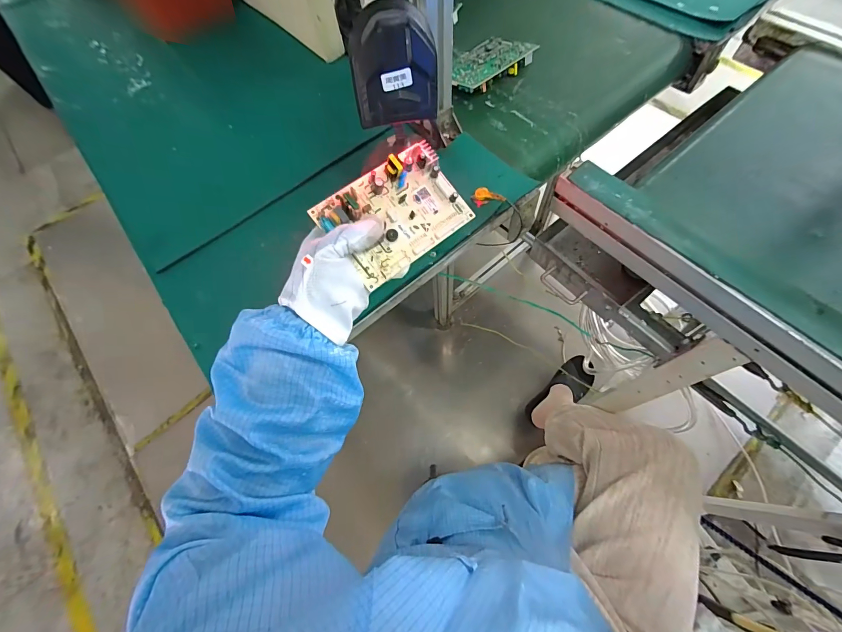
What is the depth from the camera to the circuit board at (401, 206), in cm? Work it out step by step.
Opposite edges: (316, 225), (433, 148)
True size across the view ≈ 13.9 cm
Size in the image = sqrt((433 - 316)^2 + (225 - 148)^2) = 140 px
Focal length ≈ 360 px
Distance from the camera = focal length * true size / size in the image = 360 * 13.9 / 140 = 35.7 cm
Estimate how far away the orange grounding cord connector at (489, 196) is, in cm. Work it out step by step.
Opposite edges: (473, 200), (503, 196)
True size across the view ≈ 3.8 cm
Size in the image = sqrt((503 - 473)^2 + (200 - 196)^2) = 30 px
Distance from the camera = focal length * true size / size in the image = 360 * 3.8 / 30 = 45.6 cm
